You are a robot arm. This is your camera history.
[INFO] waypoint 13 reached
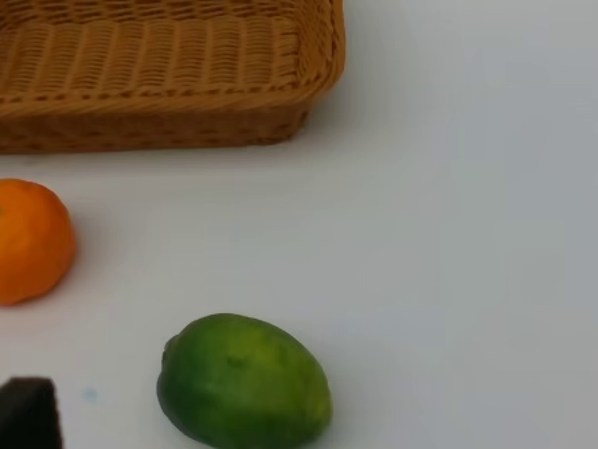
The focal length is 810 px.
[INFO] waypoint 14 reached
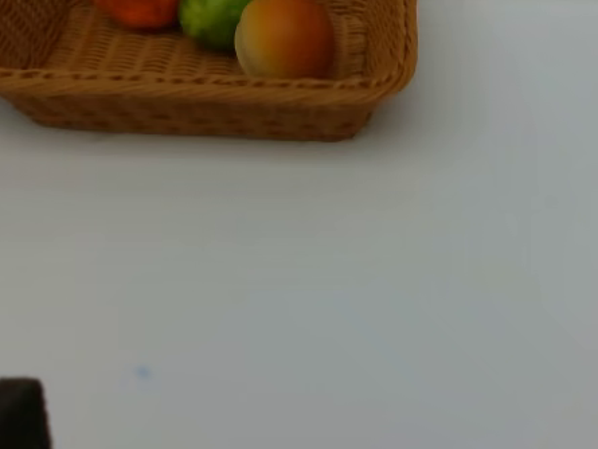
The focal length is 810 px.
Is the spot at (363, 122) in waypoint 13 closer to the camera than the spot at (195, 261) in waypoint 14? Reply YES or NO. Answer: NO
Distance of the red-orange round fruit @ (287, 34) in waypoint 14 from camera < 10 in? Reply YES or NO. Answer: NO
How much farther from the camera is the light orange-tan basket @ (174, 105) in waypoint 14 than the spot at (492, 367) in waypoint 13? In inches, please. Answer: 3.6 in
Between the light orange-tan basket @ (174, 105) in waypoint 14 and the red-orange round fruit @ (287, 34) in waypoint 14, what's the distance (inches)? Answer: 3.4 in
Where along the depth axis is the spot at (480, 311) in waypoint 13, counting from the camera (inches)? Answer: 17.8 in
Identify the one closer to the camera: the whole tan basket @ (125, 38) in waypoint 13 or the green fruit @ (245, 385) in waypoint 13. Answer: the green fruit
